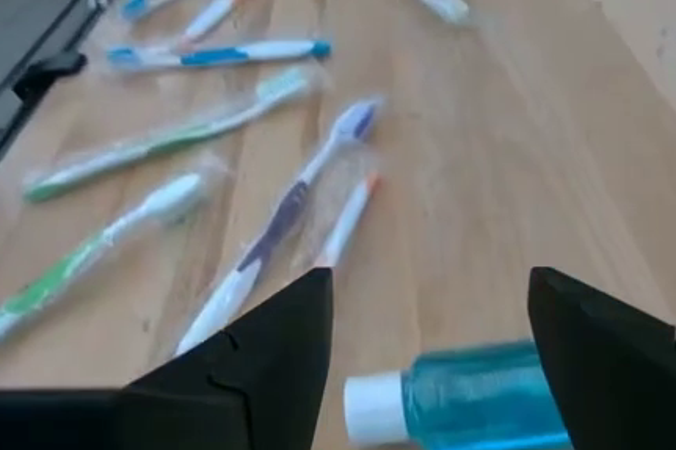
> Tell me whether the mouthwash bottle at (465, 403) sits left of the fingers.
no
> Tell the distance of the fingers tips to the white cap at (374, 402). In centimeters, please.
8 centimeters
> how far in front of the tool tip is the mouthwash bottle at (465, 403), along the approach
In centimeters, please.
3 centimeters
> What is the up/down distance the TCP must travel in the tool frame to align with the mouthwash bottle at (465, 403)? In centimeters, please.
down by 6 centimeters
